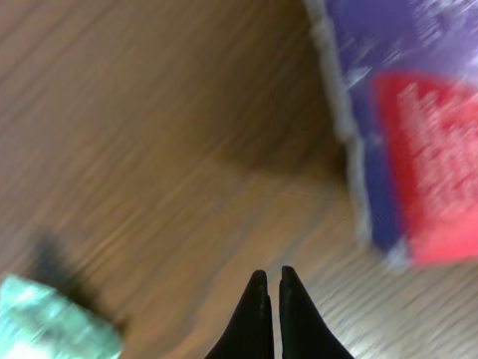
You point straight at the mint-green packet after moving 123 mm to the left and 77 mm down.
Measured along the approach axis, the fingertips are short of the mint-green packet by 53 mm.
